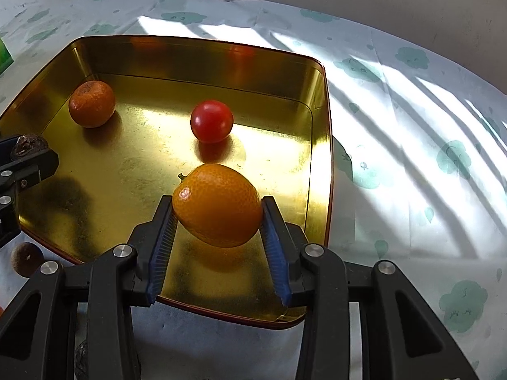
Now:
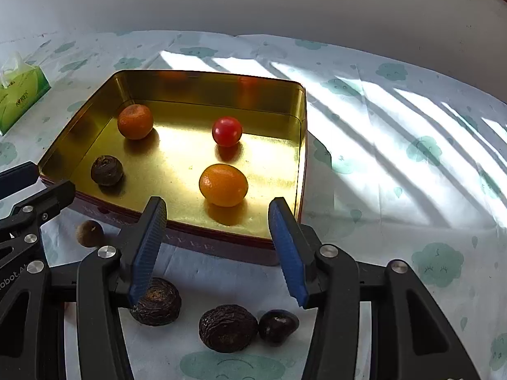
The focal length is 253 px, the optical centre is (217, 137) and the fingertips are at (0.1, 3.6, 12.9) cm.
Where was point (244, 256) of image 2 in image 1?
[229, 309]
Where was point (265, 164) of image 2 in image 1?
[263, 170]
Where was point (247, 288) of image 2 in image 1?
[230, 351]
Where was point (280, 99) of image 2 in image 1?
[287, 79]
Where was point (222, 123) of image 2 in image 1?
[205, 109]
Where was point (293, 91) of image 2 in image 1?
[306, 69]
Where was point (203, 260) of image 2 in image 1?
[171, 313]
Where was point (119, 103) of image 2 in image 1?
[80, 79]
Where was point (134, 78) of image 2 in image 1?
[97, 47]
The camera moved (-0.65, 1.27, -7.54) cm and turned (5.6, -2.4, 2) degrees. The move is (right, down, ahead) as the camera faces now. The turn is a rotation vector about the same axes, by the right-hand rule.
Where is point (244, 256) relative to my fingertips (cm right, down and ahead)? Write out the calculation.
In image 1: (229, 309)
Lens distortion: too large to triangulate
Depth by eye ≈ 16.7 cm
Right of the camera ≈ 2.0 cm
Down from the camera ≈ 8.6 cm
Offset = (right, down, depth) - fingertips = (2.0, 8.6, 16.7) - (0.1, 3.6, 12.9) = (1.9, 5.0, 3.8) cm
Between the fingers? no
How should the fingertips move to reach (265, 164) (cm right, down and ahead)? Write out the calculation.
In image 1: (263, 170)
Lens distortion: small
Without the rotation = (263, 170) rotated by (-5.6, 2.4, -2) degrees = (277, 194)
Parallax in y = 194 - 164 = 30 px
Pixels from centre = 194 - 137 = 57 px
Depth = (focal length × move down - pixels from centre × move ahead) / parallax = (253 × 1.27 - 57 × (-7.54)) / 30 = (321.31 - (-429.78)) / 30 = 751.09 / 30 = 25.0 cm
Right of the camera ≈ 4.9 cm
Down from the camera ≈ 2.7 cm
Offset = (right, down, depth) - fingertips = (4.9, 2.7, 25.0) - (0.1, 3.6, 12.9) = (4.8, -0.9, 12.1) cm
Between the fingers? no
